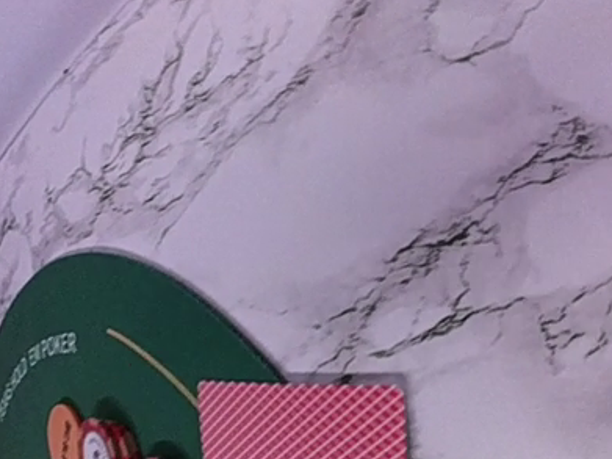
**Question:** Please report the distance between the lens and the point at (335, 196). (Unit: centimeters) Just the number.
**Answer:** 16.5

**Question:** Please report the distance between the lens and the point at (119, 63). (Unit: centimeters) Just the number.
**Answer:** 27.1

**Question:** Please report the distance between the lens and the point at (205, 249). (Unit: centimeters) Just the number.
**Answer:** 20.3

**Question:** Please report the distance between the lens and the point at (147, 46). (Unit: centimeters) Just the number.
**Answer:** 25.4

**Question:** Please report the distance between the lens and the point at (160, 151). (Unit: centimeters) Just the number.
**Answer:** 23.2

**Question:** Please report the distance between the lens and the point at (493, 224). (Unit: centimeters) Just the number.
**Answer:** 13.1

